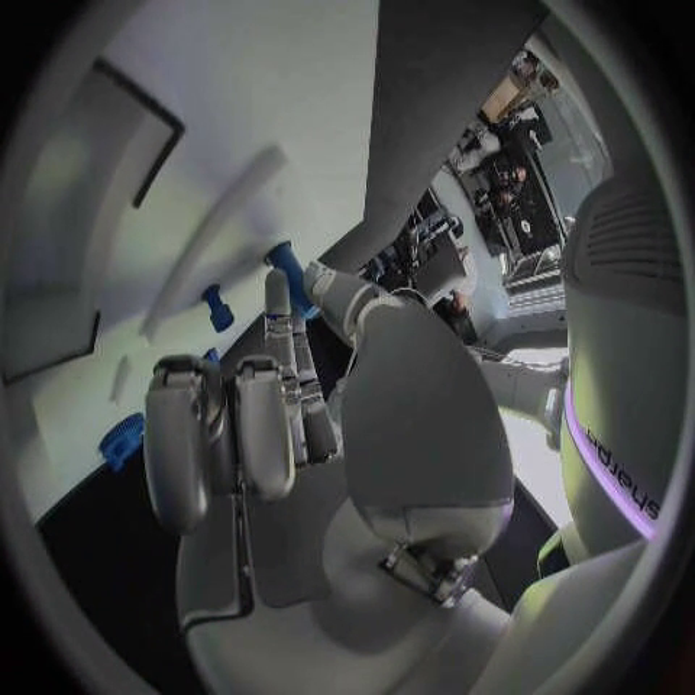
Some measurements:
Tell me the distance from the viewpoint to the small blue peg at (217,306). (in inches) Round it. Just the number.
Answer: 4
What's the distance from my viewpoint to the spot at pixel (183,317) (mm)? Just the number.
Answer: 97
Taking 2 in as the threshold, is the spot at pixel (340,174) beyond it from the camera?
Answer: Yes
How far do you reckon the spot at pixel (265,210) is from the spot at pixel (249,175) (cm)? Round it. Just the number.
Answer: 2
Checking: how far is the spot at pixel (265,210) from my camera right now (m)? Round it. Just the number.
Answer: 0.09
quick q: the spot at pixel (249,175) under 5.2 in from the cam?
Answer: Yes
